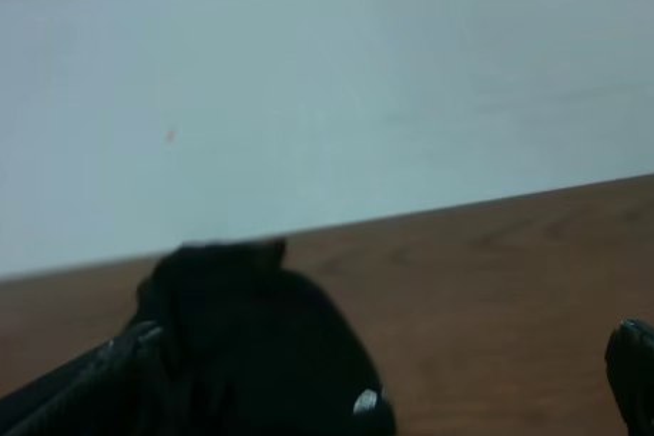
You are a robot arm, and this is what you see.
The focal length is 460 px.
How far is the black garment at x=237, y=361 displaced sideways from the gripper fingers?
Compared with the fingertips, the black garment at x=237, y=361 sits off to the side by 0.142 metres to the left.
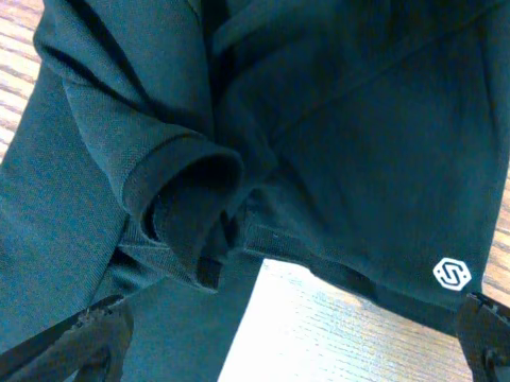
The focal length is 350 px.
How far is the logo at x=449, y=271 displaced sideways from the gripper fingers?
Compared with the fingertips, the logo at x=449, y=271 sits off to the side by 0.085 metres to the right.
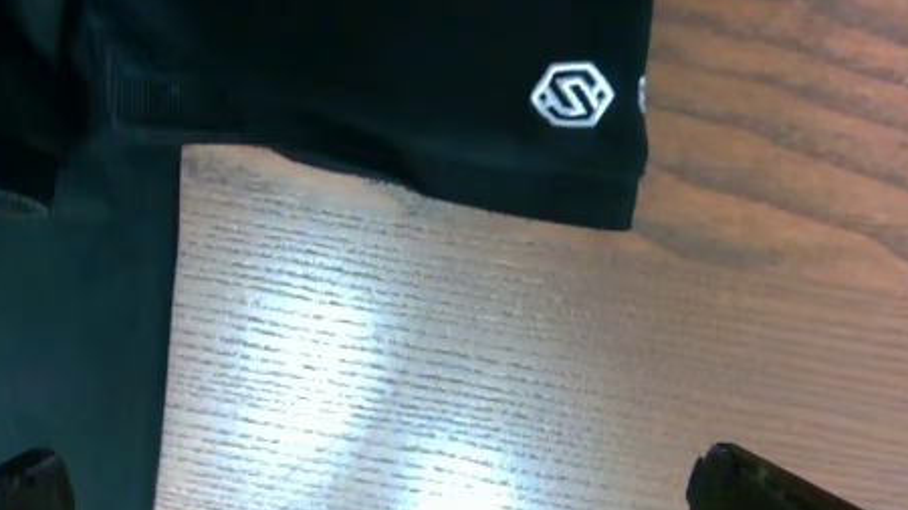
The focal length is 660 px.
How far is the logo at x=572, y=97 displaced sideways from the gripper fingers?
Compared with the fingertips, the logo at x=572, y=97 sits off to the side by 0.048 metres to the right.
